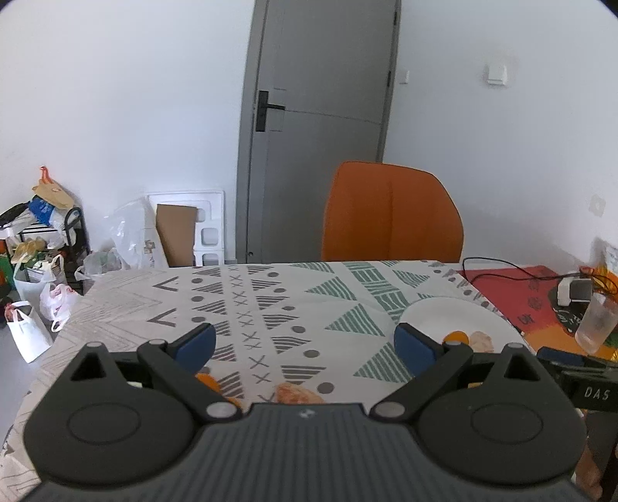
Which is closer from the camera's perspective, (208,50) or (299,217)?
(208,50)

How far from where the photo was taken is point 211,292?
1.376 ft

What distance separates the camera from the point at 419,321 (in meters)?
0.368

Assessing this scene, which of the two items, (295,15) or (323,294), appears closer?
(323,294)

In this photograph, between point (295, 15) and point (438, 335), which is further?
point (295, 15)

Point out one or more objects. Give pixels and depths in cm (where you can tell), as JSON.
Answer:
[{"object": "red-orange mat", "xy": [518, 293], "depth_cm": 52.5}, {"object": "plate", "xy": [432, 313], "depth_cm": 38.5}, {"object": "peeled segment", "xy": [295, 393], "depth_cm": 26.2}, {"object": "plastic cup", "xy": [596, 322]}, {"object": "orange chair", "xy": [392, 212], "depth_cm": 83.1}]

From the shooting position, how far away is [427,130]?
1.280 meters

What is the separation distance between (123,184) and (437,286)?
1.661 metres

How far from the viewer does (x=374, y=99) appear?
60.61 inches

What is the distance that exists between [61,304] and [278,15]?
6.197 feet

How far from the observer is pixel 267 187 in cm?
163.9

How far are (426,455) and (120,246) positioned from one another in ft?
5.440

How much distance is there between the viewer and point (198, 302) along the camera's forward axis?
39.2 cm

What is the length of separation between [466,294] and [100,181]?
1.819 meters

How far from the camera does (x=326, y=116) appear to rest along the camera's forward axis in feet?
5.007

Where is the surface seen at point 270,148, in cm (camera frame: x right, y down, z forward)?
(-20.9, -62.3, 153.7)

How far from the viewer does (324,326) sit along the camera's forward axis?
379 mm

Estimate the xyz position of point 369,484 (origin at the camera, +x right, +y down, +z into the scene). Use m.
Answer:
(0.011, 0.039, 0.038)
